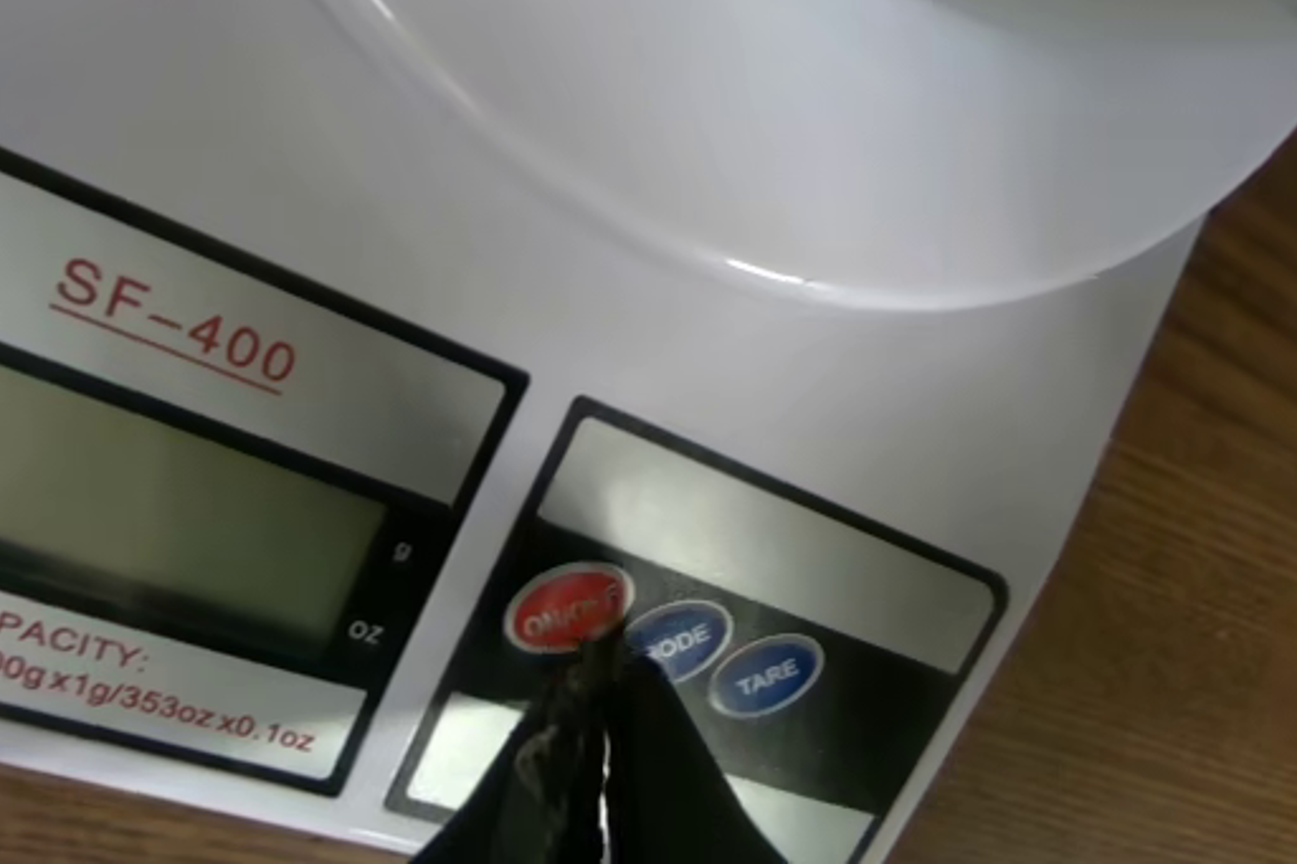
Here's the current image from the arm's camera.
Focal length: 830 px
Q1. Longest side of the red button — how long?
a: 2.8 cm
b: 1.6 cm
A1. b

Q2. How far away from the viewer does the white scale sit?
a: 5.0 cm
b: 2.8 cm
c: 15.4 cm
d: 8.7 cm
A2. d

